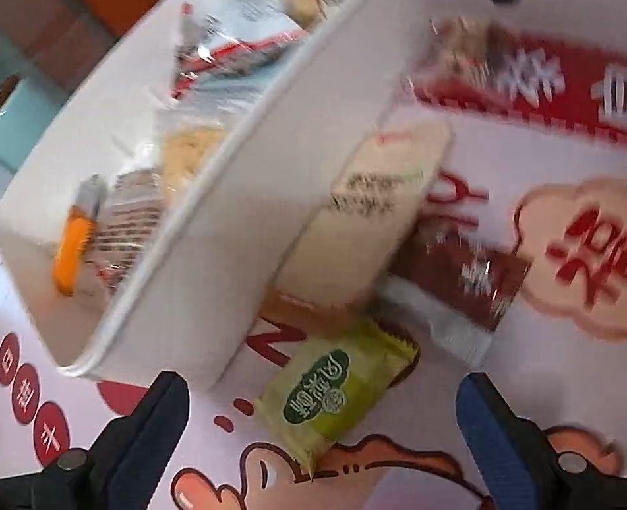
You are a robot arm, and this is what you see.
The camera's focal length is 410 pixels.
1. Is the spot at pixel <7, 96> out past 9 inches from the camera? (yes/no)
Yes
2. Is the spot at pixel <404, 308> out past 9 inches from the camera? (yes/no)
No
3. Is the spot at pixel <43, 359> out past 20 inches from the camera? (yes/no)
No
